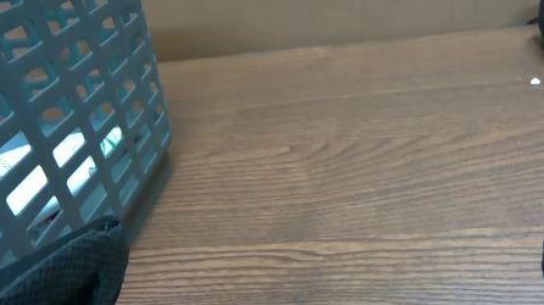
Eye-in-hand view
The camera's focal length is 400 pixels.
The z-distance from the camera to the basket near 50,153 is 226mm.
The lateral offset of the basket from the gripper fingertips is 160mm to the left.
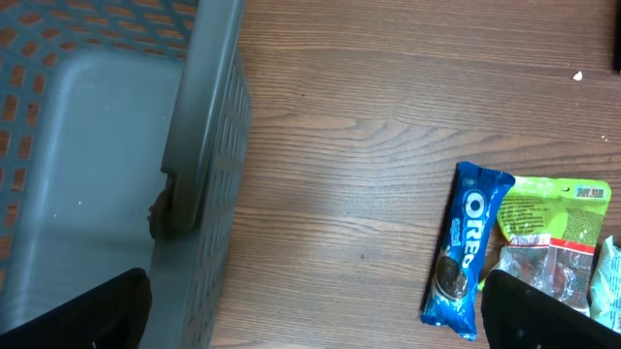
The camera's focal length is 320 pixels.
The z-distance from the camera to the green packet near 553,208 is 360mm.
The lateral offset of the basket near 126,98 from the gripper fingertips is 218mm to the left.
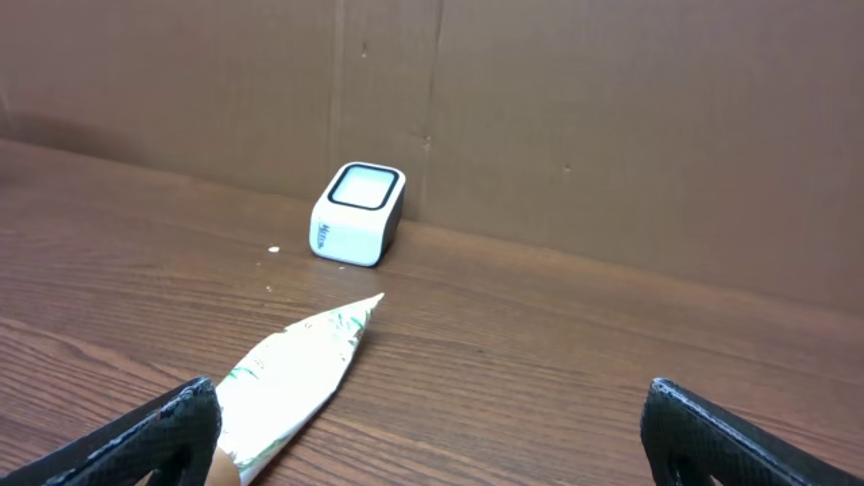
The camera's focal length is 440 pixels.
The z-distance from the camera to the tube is 293mm.
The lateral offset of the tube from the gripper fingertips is 100mm to the left.
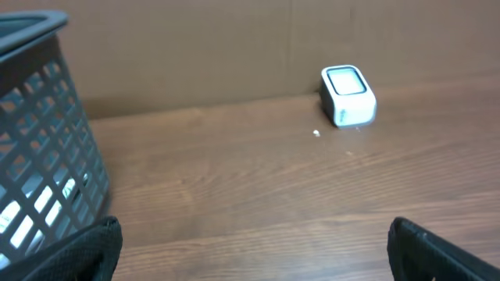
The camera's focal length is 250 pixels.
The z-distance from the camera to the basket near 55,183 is 272mm.
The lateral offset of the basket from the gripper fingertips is 211mm to the left.
